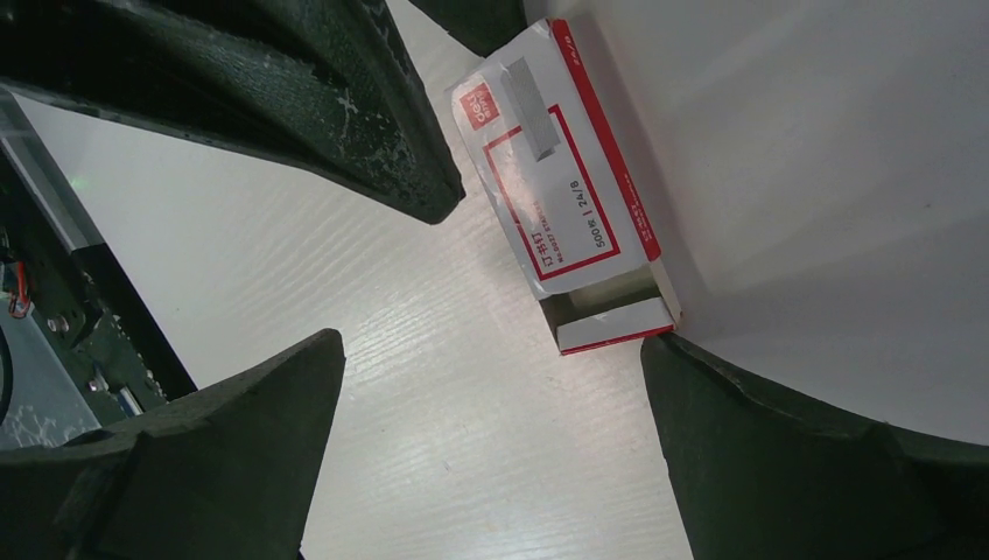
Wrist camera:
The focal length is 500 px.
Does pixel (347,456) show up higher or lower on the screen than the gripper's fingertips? lower
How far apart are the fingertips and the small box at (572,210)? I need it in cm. 4.4 centimetres
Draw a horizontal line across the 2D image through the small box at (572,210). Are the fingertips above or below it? below
